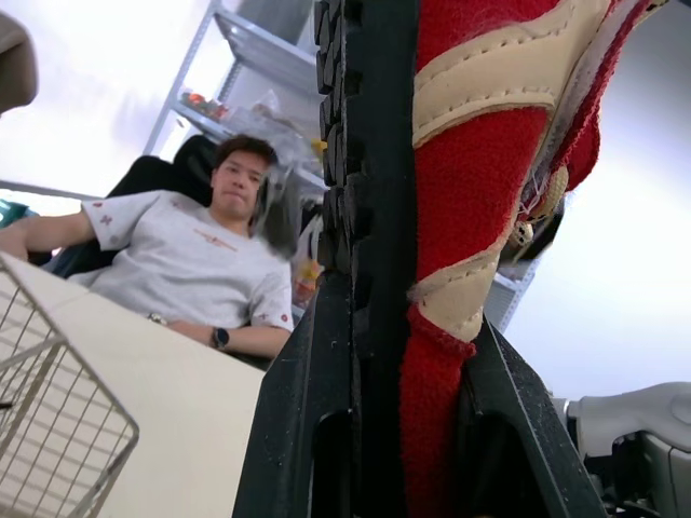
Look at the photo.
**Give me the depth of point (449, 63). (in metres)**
0.063

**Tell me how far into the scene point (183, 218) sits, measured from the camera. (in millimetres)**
1115

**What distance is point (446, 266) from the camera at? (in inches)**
2.4

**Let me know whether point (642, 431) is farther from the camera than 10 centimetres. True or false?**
true

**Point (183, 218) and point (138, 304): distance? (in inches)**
11.0

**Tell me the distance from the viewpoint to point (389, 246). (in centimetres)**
6.6

